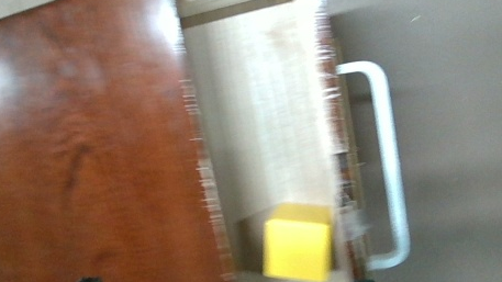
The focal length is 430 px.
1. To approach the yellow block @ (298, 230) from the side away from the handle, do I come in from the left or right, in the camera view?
Left.
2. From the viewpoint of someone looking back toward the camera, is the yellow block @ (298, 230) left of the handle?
No.
